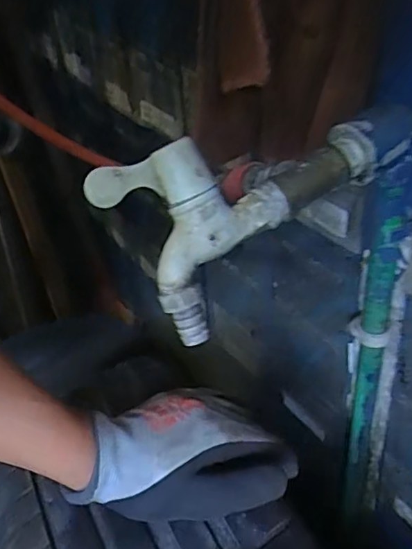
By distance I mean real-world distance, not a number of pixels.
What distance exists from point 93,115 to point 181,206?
56.4cm

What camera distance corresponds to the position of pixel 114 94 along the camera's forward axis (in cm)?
67.7

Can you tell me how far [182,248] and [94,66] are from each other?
0.524 m

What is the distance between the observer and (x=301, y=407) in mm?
633

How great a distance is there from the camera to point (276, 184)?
0.282 m

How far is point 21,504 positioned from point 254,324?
33.3 cm

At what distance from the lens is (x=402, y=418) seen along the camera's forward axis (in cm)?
47.6

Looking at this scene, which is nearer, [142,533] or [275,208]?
[275,208]

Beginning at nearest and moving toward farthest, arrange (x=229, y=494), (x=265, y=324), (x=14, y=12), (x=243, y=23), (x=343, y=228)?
(x=243, y=23) < (x=229, y=494) < (x=343, y=228) < (x=265, y=324) < (x=14, y=12)

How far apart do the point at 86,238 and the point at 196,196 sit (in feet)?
2.594

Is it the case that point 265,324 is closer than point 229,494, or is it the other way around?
point 229,494

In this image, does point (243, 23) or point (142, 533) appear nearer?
point (243, 23)

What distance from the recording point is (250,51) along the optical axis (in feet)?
0.850

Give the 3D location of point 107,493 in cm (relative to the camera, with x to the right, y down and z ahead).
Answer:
(-6.9, 15.2, 35.9)

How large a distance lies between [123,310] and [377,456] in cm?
65.8

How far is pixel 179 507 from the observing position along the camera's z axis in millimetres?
361

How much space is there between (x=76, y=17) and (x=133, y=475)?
0.574 m

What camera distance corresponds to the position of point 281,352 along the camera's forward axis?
0.616 meters

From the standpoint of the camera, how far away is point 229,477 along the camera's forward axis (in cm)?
36.6

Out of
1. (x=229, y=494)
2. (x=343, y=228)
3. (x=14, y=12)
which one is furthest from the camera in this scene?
(x=14, y=12)

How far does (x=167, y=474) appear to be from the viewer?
1.186 ft

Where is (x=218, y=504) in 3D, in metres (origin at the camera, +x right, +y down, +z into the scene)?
(0.008, 0.160, 0.362)

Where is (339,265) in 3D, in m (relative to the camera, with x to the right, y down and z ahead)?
(0.113, -0.008, 0.444)
